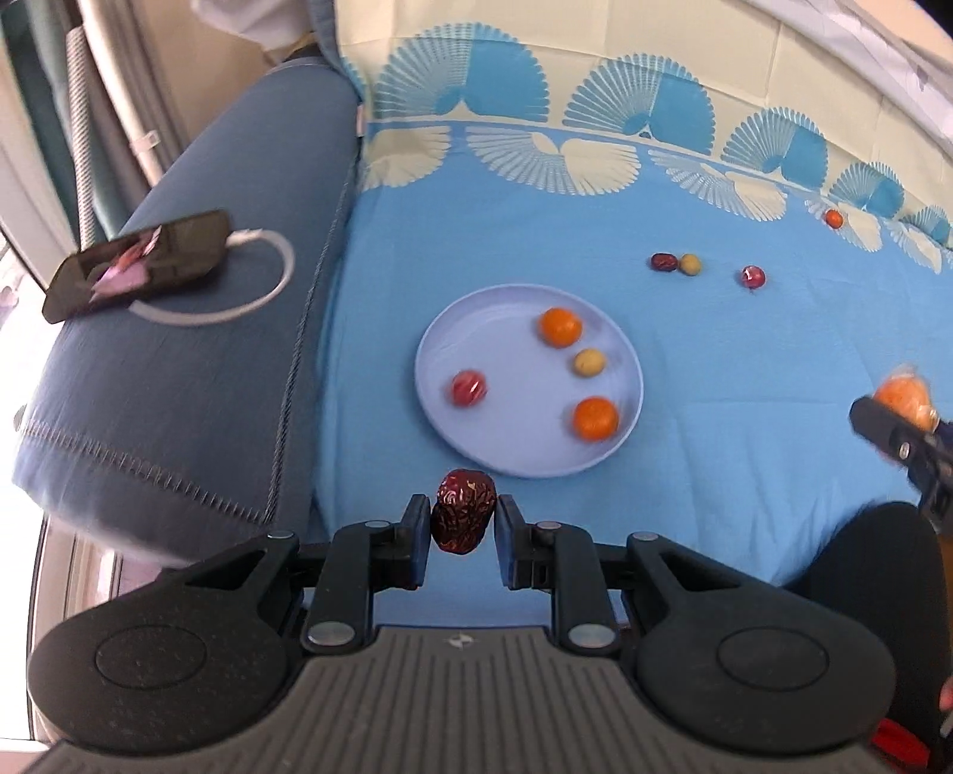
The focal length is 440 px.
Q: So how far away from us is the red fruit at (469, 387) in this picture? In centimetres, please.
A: About 36.5 cm.
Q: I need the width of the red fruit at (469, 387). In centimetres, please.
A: It's about 3.1 cm across.
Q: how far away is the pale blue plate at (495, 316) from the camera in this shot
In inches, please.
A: Roughly 16.8 in from the viewpoint.
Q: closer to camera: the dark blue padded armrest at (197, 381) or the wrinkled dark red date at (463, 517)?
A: The wrinkled dark red date is closer.
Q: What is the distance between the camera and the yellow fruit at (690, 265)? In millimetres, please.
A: Maybe 471 mm.
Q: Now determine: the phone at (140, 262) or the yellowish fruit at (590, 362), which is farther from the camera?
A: It would be the yellowish fruit.
